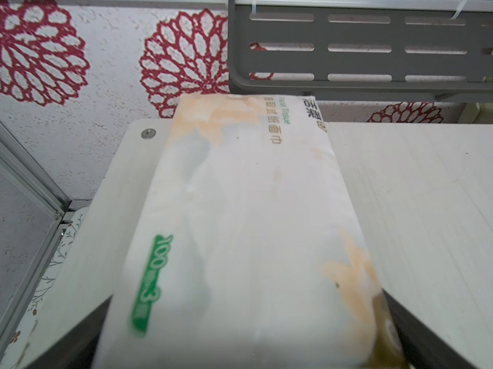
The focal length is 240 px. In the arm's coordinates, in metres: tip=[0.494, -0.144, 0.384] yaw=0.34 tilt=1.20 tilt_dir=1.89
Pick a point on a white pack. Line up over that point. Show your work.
White pack: at (245, 191)
Spot straight below the gripper: (255, 298)
Gap right in the picture ≈ -0.005 m
Gap up in the picture ≈ 0.028 m
Picture right, in the arm's axes = (cos(yaw), sin(yaw)) = (cos(0.34), sin(0.34)) = (0.943, 0.333)
Picture up, in the arm's axes = (-sin(yaw), cos(yaw)) = (-0.333, 0.943)
Move = gap right * picture right + gap up * picture up = -0.005 * (0.943, 0.333) + 0.028 * (-0.333, 0.943) = (-0.014, 0.025) m
New position = tip + move = (0.494, -0.144) + (-0.014, 0.025) = (0.480, -0.119) m
Distance to move = sqrt((-0.014)^2 + 0.025^2) = 0.029 m
Lined up before the move (within 0.02 m)? 0.029 >= 0.02, so no
